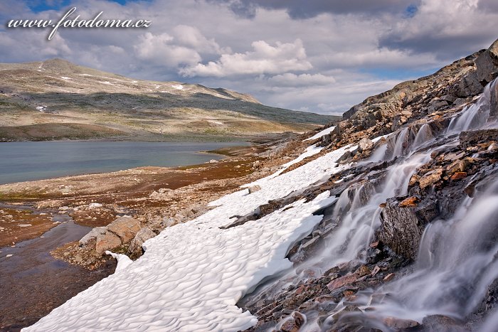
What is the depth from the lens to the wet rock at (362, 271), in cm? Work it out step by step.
Edge pixels: (356, 273), (369, 267)
Real span across the view ≈ 31.5 cm
Span in pixels = √((369 − 356)² + (273 − 267)²) = 14 px
Focal length ≈ 320 px
Depth = focal length × real span / span in pixels = 320 × 31.5 / 14 = 720.0 cm
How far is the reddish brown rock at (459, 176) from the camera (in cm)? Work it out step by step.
Edge pixels: (450, 177), (467, 174)
Real span across the view ≈ 38.5 cm
Span in pixels = √((467 − 450)² + (177 − 174)²) = 17 px
Depth = focal length × real span / span in pixels = 320 × 38.5 / 17 = 724.7 cm
